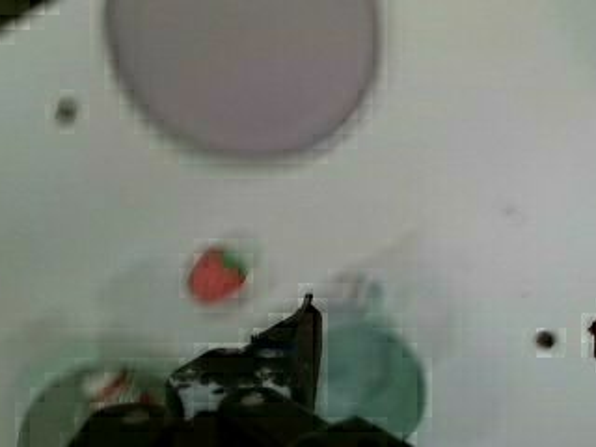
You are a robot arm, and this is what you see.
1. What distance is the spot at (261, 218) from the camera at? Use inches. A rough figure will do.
21
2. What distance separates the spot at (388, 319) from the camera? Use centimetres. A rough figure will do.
52
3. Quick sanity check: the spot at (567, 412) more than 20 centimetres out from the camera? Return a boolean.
true
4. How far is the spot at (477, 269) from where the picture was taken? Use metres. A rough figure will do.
0.51
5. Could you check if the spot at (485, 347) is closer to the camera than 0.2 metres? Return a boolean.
false
